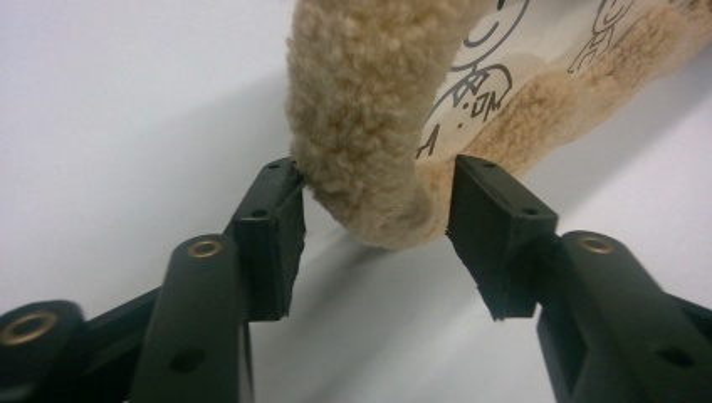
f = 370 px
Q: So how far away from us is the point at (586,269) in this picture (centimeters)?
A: 6.6 centimeters
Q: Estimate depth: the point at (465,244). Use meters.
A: 0.100 meters
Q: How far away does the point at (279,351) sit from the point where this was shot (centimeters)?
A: 12.9 centimeters
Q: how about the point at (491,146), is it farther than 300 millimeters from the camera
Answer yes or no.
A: no
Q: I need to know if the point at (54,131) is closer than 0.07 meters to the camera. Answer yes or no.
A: no
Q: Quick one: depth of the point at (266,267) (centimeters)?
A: 7.9 centimeters
